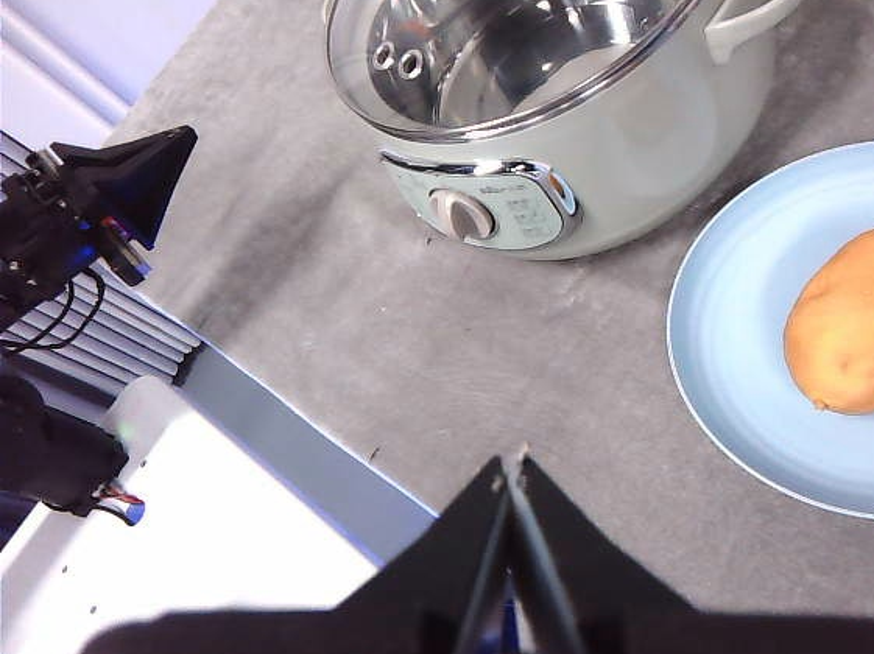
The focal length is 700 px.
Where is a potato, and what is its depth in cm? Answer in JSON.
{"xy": [873, 318], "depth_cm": 30.6}
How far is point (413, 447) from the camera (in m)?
0.445
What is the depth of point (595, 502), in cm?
38.3
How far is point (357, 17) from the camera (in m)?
0.440
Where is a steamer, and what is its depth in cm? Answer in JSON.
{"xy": [575, 139], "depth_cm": 34.4}
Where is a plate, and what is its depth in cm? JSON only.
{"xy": [750, 388], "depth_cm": 36.9}
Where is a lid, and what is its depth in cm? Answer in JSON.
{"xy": [516, 38], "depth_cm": 50.4}
